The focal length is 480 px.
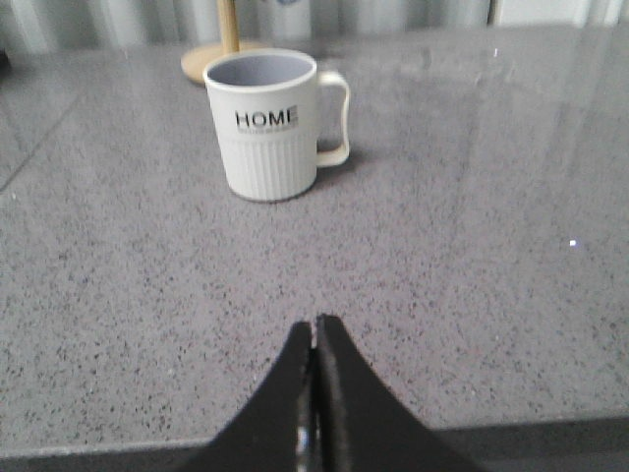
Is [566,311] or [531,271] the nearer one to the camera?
[566,311]

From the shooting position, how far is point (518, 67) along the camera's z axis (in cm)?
59.9

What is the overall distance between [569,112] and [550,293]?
27.5 centimetres

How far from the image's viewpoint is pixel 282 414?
0.075 meters

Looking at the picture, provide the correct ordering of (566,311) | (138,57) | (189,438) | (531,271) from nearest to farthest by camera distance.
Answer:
1. (189,438)
2. (566,311)
3. (531,271)
4. (138,57)

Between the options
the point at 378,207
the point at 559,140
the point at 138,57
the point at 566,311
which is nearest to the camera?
the point at 566,311

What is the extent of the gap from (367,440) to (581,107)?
0.539 m

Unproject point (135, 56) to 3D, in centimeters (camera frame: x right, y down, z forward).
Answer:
(-24.6, -23.4, 67.9)

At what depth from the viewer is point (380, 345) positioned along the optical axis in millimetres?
275

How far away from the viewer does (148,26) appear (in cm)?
70.9

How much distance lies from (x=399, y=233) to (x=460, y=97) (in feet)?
0.834

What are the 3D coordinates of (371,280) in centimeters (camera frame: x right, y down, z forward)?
(4.0, 3.7, 31.6)

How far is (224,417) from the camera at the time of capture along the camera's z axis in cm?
24.4

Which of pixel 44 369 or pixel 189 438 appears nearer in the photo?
pixel 189 438

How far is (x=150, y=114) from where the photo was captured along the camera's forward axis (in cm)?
52.7

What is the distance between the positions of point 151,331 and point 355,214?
6.67 inches

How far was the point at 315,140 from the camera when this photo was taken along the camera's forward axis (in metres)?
0.387

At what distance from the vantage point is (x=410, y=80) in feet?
1.907

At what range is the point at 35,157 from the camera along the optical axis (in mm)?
457

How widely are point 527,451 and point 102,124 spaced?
474mm

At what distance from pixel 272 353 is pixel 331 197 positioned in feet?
0.519

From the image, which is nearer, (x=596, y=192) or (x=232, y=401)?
(x=232, y=401)

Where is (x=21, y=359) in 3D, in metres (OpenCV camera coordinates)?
(-0.164, 0.076, 0.275)
